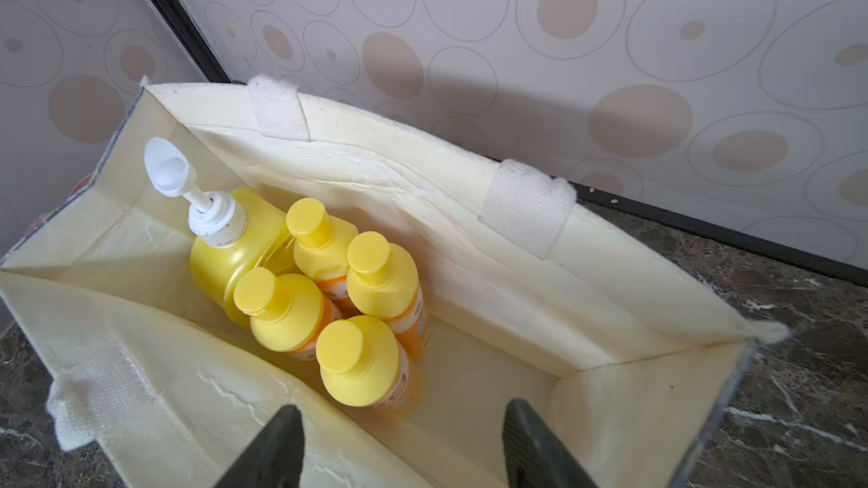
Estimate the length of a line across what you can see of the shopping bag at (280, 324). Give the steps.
True size ≈ 32.7 cm
Edge pixels: (24, 237), (691, 464)
Size in the image = √((691 - 24)² + (464 - 237)²) = 705 px
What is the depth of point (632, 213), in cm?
46.9
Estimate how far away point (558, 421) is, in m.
0.321
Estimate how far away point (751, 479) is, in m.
0.320
